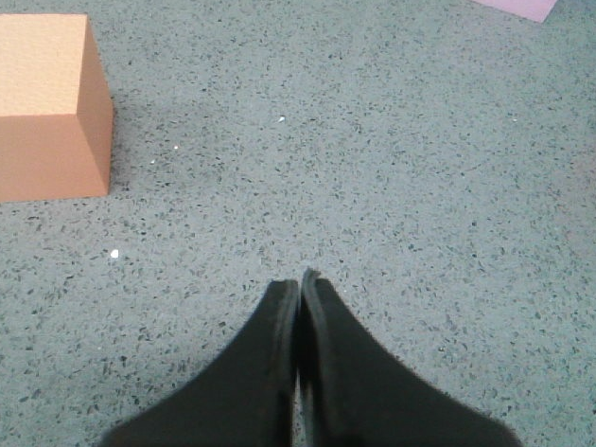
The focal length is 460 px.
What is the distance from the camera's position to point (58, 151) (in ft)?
0.66

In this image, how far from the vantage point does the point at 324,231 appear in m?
0.24

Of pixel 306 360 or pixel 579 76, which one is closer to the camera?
pixel 306 360

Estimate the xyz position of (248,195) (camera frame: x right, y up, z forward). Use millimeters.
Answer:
(-26, 15, 245)

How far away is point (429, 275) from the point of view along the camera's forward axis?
236 mm

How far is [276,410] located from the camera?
0.07m

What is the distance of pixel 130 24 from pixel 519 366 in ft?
0.98

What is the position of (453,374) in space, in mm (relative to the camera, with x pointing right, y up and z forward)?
(70, -67, 213)

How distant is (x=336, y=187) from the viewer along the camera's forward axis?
25.5cm

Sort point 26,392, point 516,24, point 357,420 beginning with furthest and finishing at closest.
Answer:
point 516,24 → point 26,392 → point 357,420

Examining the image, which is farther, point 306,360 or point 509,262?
point 509,262

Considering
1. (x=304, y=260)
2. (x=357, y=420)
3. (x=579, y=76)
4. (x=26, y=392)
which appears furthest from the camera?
(x=579, y=76)

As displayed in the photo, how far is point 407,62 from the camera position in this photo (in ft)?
1.03

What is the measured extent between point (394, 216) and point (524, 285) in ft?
0.24

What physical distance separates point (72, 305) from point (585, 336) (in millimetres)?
240

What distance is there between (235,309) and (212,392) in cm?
14.7

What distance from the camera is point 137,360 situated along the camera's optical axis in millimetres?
199

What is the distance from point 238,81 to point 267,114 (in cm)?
3.0

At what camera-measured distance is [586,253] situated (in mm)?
254

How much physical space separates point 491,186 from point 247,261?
0.15 metres

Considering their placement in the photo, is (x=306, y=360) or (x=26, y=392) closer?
(x=306, y=360)

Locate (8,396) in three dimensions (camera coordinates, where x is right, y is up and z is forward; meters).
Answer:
(-0.114, -0.067, 0.186)

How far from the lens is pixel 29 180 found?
0.21m
